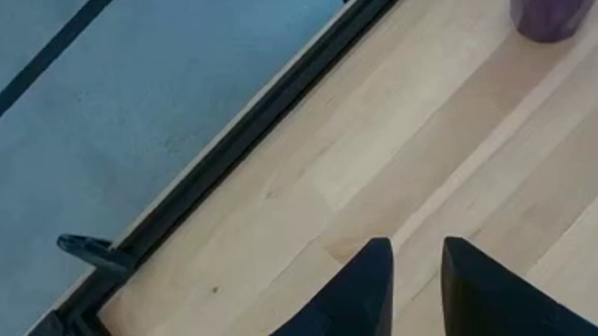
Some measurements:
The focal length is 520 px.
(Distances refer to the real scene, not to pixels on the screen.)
Input: I'd like to know the distance between the point at (301, 3) and the point at (557, 309). A rough figure will do.
Output: approx. 155 cm
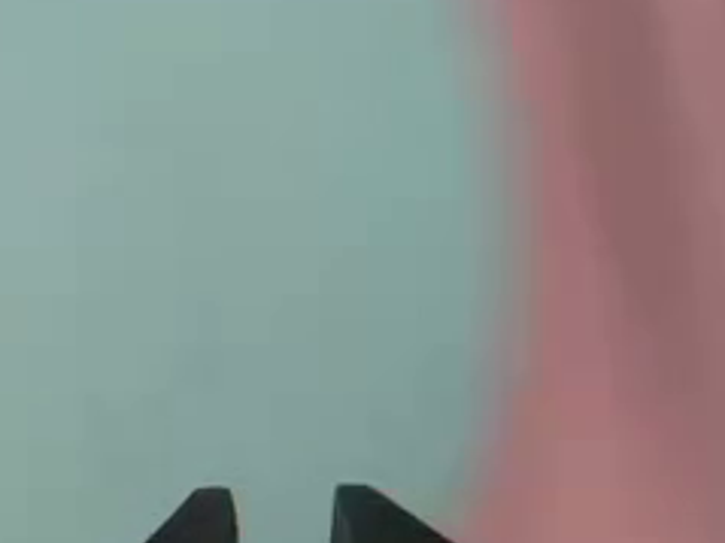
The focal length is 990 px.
Input: I'd like to know the distance between the point at (614, 411) and the point at (674, 19). A rough figure will do.
Output: approx. 7 cm
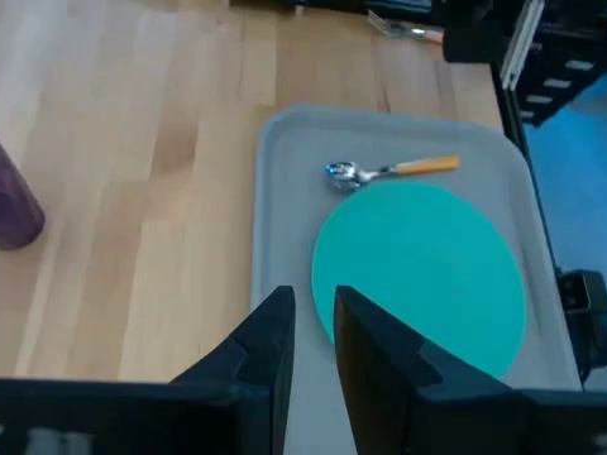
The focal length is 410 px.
Input: I'd like to know the distance between the point at (280, 104) and the point at (324, 73). A rough figure will do.
Output: approx. 9 cm
